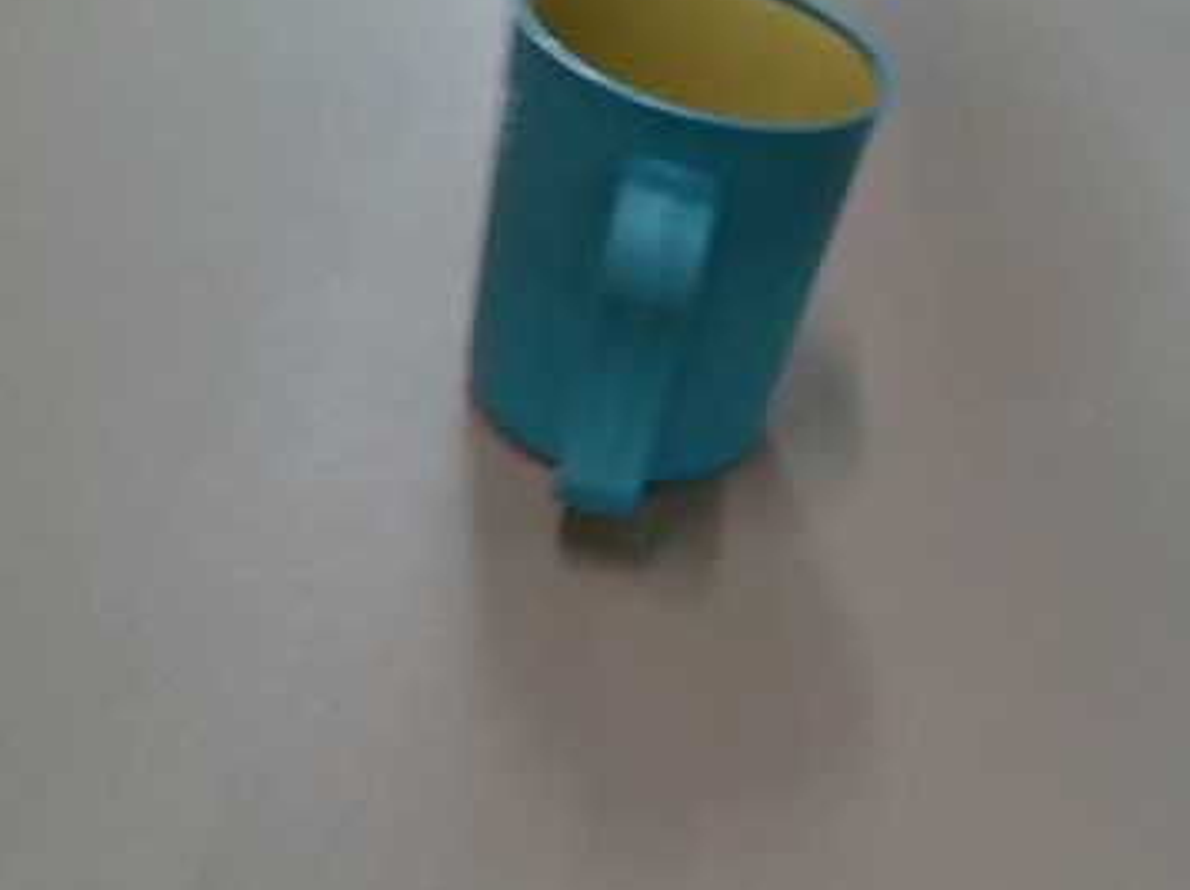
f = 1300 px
Input: What size is the handle located at (661, 231) along its longest edge? No need to be exact.
Output: ~7 cm.
Input: Find the distance between the handle located at (661, 231) and the camera. No need to be exact.
Output: ~23 cm.
